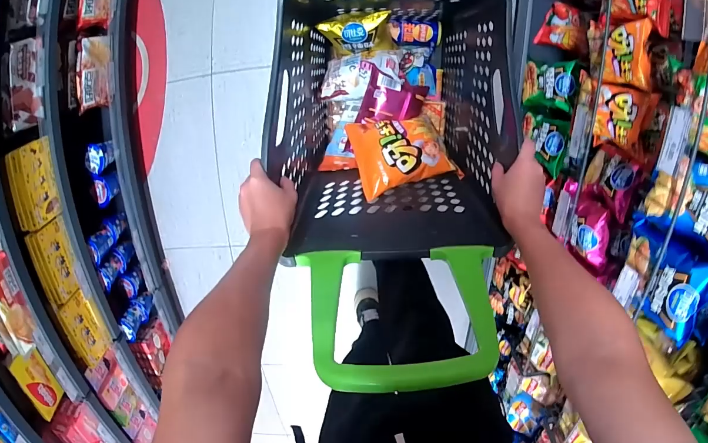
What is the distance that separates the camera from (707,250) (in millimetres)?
328

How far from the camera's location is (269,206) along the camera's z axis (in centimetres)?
49.9

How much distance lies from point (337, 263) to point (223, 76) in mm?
828

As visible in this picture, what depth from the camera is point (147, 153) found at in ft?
3.759

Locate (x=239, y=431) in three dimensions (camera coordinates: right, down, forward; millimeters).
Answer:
(-94, 149, 228)

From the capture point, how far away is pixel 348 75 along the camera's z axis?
31.46 inches

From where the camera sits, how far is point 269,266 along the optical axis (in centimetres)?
42.4

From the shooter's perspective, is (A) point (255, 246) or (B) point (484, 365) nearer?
(B) point (484, 365)

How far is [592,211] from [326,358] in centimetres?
59.7

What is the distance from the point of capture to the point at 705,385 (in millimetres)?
263

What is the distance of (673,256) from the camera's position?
1.236 ft

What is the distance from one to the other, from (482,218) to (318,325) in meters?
0.378

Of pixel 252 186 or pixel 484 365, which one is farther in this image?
pixel 252 186

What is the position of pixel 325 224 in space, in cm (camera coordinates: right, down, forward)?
(-5.2, 0.5, 65.2)

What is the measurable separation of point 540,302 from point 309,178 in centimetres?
53.2

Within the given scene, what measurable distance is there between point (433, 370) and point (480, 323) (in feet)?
0.298

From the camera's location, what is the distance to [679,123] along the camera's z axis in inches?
13.39

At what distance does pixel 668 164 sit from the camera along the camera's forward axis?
0.376 metres

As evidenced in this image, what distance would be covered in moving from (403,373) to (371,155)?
43.3 centimetres

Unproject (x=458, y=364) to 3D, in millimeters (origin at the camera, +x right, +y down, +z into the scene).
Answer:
(117, 165, 382)
